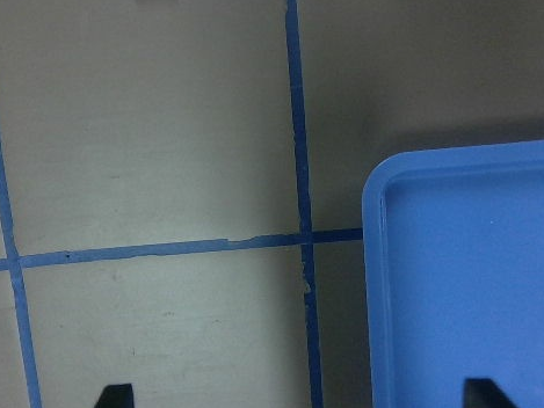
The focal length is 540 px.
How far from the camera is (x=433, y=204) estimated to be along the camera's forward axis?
1.451 feet

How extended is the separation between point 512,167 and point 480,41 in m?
0.10

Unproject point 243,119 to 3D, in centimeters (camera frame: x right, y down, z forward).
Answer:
(-2.3, -6.7, 42.6)

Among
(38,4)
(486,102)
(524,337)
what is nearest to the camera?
(38,4)

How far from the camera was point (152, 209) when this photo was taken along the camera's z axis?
43.6cm

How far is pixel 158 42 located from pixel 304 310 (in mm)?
247

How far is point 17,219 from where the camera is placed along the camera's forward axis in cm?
43.3

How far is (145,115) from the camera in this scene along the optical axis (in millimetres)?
423

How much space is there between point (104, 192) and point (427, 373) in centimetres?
31.1

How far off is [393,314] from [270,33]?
251mm

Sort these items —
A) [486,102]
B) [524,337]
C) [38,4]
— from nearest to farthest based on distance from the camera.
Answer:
[38,4] → [486,102] → [524,337]

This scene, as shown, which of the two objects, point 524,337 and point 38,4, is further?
point 524,337

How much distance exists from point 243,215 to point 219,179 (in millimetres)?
35

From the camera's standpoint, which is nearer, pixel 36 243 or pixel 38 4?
pixel 38 4

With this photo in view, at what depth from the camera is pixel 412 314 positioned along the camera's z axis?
0.46 metres

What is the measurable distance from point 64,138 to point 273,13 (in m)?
0.19

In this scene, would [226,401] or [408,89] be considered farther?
[226,401]

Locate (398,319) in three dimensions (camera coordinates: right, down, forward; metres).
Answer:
(0.106, 0.097, 0.457)

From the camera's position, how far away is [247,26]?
41.4 centimetres

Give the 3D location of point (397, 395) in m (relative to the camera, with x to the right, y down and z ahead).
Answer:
(0.108, 0.166, 0.469)

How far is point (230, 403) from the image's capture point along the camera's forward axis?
466mm

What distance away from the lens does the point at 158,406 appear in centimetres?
46.4

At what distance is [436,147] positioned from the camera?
436 millimetres
